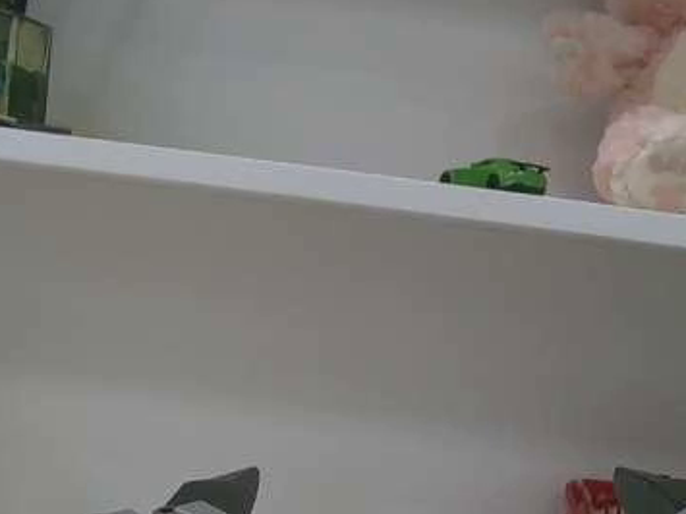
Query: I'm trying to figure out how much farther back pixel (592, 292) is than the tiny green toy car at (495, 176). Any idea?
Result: 7.3 inches
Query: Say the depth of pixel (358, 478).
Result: 27.2 inches
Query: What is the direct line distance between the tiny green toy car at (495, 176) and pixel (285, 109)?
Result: 10.3 inches
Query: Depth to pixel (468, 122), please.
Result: 26.3 inches
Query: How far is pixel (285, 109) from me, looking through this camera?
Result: 27.0 inches
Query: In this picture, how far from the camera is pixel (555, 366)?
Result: 26.4 inches
